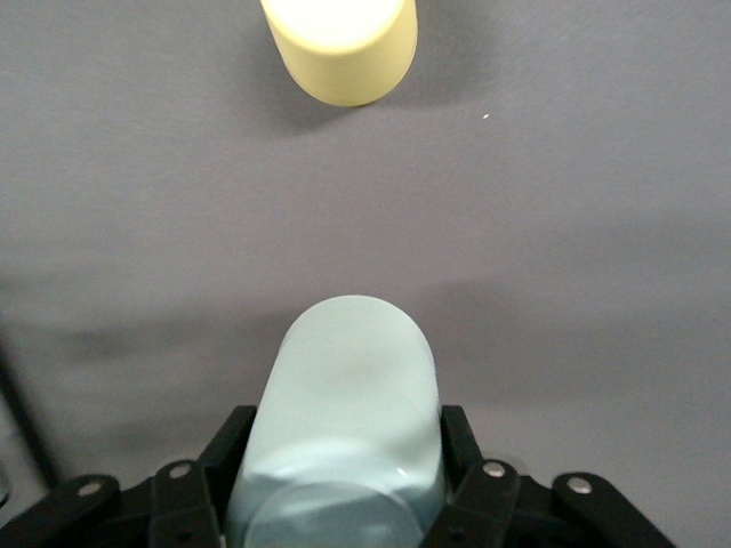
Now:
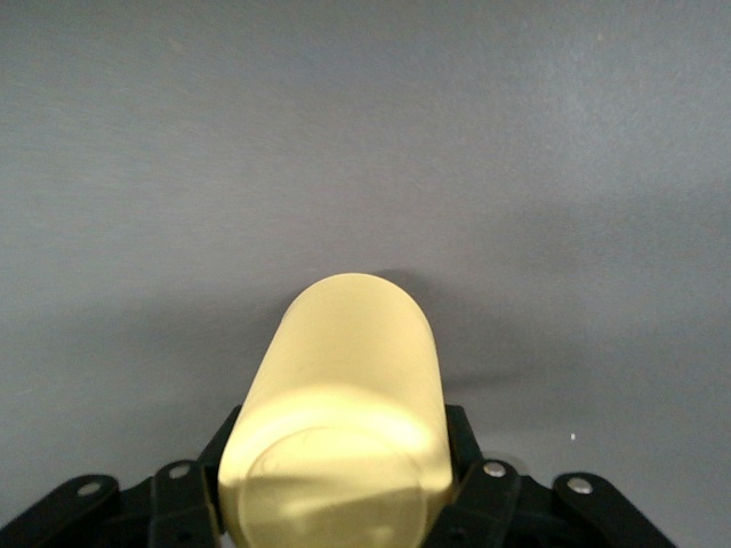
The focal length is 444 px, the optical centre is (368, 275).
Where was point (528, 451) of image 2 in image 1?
[448, 131]
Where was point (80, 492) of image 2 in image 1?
on the gripper
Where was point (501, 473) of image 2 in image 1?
on the gripper
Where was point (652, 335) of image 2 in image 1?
[552, 22]
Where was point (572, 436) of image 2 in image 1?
[486, 117]
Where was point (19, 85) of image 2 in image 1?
out of view
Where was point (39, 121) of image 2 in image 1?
out of view
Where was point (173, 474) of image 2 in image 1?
on the gripper
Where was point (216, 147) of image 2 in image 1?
out of view
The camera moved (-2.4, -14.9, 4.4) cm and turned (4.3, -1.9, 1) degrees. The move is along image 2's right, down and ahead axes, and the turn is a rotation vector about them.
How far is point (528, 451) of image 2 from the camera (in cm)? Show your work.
In image 1: (448, 131)
Lens distortion: small
With the camera's turn undone = (448, 131) rotated by (-4.3, 1.9, -1) degrees = (459, 165)
Parallax in y = 165 - 451 = -286 px
Pixels from centre = 165 - 275 = -110 px
Depth = (focal length * move down - pixels from centre * move ahead) / parallax = (444 * (-14.9) - (-110) * 4.4) / (-286) = (-6615.6 - (-484)) / (-286) = -6131.6 / (-286) = 21.4 cm
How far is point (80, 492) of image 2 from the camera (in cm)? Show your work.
In image 1: it moves with the camera, so can't triangulate
Estimated depth ≈ 10.4 cm
